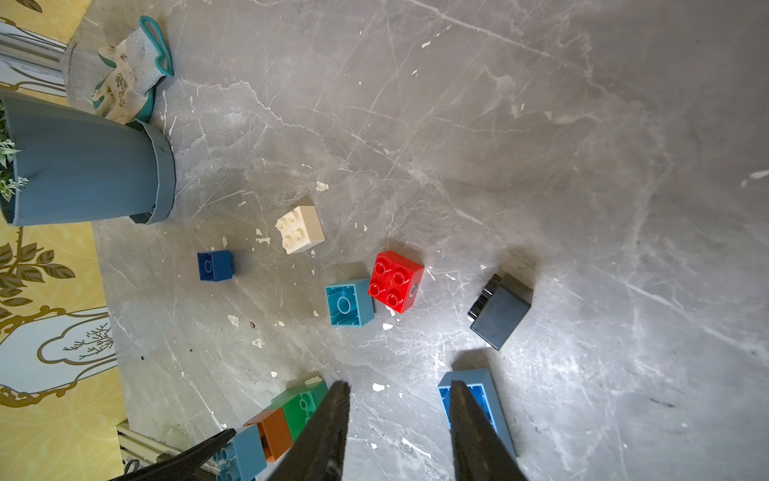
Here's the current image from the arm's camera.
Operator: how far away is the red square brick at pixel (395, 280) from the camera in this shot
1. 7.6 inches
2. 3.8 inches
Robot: 1
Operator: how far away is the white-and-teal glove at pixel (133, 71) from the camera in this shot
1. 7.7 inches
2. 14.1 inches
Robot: 2
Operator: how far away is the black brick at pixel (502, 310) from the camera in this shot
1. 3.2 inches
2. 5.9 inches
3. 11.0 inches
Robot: 2
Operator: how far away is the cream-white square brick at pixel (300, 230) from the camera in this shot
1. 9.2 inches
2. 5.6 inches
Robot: 1
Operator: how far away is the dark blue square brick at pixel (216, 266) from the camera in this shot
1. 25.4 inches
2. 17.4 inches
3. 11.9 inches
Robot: 3
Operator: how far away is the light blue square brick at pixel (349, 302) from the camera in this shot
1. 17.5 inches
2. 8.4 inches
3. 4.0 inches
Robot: 2
